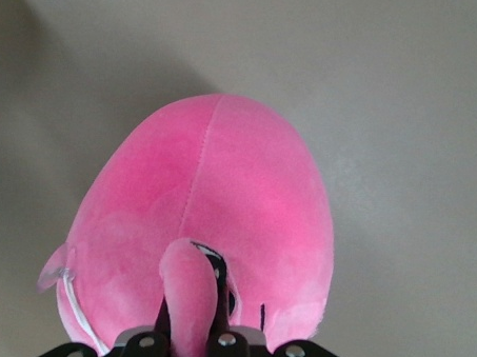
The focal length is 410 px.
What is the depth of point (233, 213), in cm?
18.6
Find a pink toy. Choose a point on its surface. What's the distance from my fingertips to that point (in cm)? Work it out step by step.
Where the fingertips would meet: at (196, 308), depth ≈ 16.4 cm
Pink toy: at (215, 173), depth ≈ 19.3 cm
Ahead = object depth - fingertip depth = 19.3 - 16.4 = 2.9 cm
Right of the fingertips ≈ 0.7 cm
Down from the fingertips ≈ -5.3 cm
Distance = √(ahead² + right² + down²) = √(2.9² + 0.7² + (-5.3)²) = 6.1 cm
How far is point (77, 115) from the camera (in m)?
0.458
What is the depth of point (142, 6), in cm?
44.1
